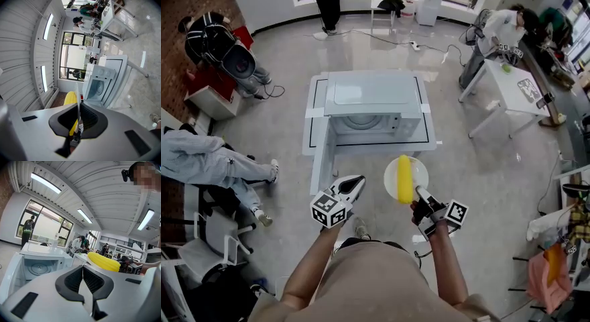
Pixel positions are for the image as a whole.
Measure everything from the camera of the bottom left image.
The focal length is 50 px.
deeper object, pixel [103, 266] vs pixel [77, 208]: Pixel [77, 208].
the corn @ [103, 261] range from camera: 0.18m.
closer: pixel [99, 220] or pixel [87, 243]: Pixel [99, 220].
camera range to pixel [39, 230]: 2.50m.
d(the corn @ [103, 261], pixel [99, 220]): 3.18m.
